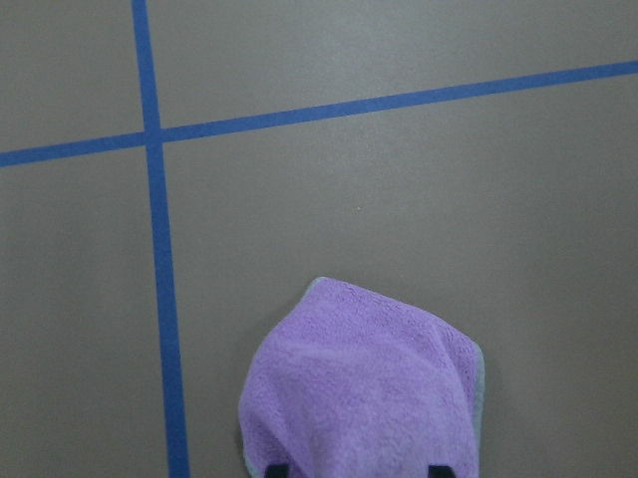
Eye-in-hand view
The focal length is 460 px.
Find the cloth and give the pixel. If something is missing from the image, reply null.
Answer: column 359, row 389
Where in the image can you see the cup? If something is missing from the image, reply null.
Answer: null
